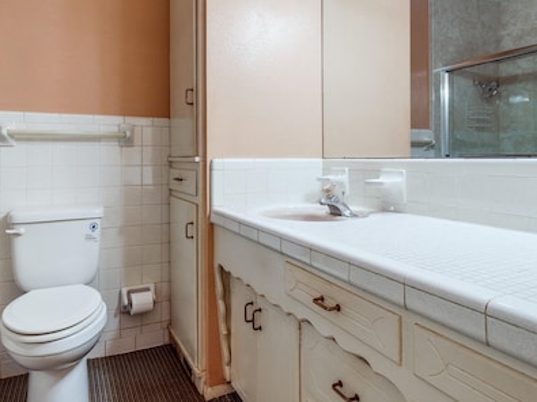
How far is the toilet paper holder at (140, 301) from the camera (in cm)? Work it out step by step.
Endpoints: (120, 298), (155, 298)
Actual size: about 18.2 cm
Size in the image = 155 - 120 = 35 px
Focal length: about 380 px
Distance from the camera = focal length * actual size / size in the image = 380 * 18.2 / 35 = 197.6 cm
